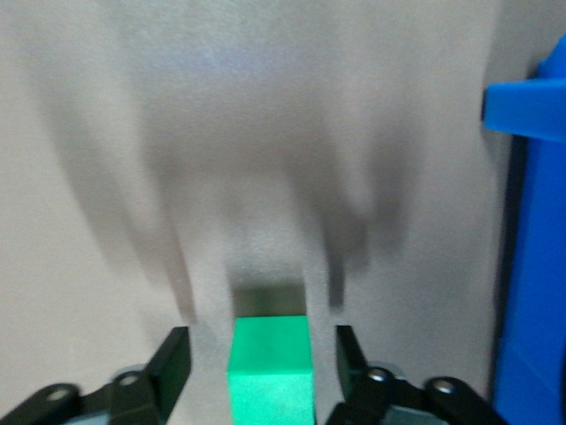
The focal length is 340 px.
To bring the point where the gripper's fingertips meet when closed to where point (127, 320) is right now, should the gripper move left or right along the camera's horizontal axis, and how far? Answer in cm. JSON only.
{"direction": "left", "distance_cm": 6.2}

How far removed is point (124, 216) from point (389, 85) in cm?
11.8

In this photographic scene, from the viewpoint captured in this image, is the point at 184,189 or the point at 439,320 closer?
the point at 184,189

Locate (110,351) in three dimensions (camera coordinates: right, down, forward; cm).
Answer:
(-8.4, 6.6, 16.4)

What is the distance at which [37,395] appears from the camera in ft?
0.333

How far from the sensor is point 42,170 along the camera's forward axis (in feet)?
0.437

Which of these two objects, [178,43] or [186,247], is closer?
[178,43]

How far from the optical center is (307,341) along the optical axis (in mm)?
145

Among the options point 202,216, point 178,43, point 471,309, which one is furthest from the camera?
point 471,309

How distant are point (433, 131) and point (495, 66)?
0.102 feet

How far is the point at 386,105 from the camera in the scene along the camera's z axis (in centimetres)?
13.1

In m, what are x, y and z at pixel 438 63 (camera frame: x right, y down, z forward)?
(0.057, -0.056, 0.126)

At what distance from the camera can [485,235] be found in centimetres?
15.2

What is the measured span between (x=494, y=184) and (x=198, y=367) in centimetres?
16.1

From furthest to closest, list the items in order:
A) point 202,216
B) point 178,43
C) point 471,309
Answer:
1. point 471,309
2. point 202,216
3. point 178,43

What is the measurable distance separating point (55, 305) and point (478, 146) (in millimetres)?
196

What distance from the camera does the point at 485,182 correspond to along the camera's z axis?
143 mm

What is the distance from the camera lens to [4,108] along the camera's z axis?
0.410 feet

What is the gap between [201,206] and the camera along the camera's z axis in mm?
142

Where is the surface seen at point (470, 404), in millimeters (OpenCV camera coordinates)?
(51, 53, 94)

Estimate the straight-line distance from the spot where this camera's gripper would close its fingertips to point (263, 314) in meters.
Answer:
0.013

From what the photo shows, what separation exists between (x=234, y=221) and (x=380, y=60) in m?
0.084

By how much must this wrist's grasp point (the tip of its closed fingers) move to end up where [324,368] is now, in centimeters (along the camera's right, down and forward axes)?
(3.0, 1.9, 0.9)

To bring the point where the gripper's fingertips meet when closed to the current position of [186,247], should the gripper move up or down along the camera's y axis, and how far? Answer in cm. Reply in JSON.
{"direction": "up", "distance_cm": 4.5}

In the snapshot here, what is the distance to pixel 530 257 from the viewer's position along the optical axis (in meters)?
0.141

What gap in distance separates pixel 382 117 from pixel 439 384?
94mm

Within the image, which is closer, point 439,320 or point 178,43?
point 178,43
